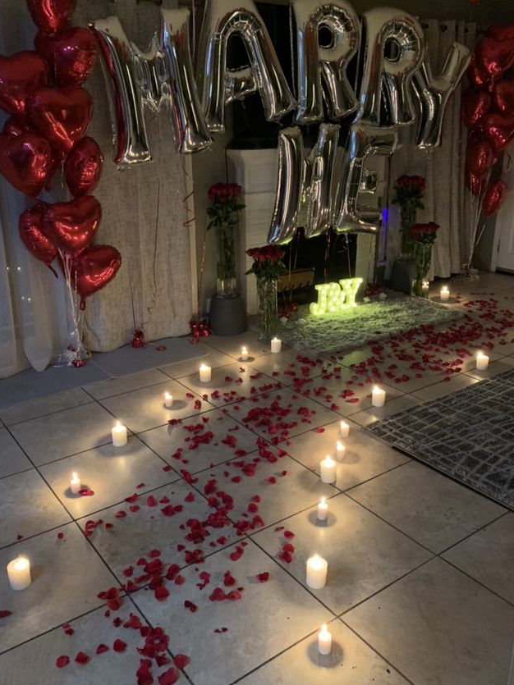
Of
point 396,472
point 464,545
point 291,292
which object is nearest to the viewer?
point 464,545

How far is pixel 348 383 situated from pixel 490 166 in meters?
2.63

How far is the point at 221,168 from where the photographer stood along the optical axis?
3902 mm

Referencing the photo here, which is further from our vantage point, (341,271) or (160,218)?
(341,271)

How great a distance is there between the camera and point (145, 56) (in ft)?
9.33

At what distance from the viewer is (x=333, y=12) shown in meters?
3.01

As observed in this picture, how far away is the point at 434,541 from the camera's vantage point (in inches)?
80.8

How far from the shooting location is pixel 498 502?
2.25 metres

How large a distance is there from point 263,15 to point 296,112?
0.87m

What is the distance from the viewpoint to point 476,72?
437cm

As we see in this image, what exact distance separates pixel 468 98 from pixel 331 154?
1832mm

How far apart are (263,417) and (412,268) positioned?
2.49m

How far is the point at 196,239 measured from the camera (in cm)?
390

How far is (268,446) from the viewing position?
2.65m

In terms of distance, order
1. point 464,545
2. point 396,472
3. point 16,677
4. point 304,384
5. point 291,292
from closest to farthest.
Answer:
point 16,677 → point 464,545 → point 396,472 → point 304,384 → point 291,292

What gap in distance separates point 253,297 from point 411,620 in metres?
2.79

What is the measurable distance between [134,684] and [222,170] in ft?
10.3

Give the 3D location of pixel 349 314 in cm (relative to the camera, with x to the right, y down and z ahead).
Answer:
(68, -21, 434)

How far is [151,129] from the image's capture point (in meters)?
3.45

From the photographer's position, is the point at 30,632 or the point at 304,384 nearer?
the point at 30,632

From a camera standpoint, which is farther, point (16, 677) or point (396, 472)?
point (396, 472)

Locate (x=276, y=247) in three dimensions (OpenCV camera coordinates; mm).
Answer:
(123, -607, 3714)

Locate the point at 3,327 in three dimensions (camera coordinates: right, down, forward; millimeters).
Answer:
(-1420, -84, 3289)
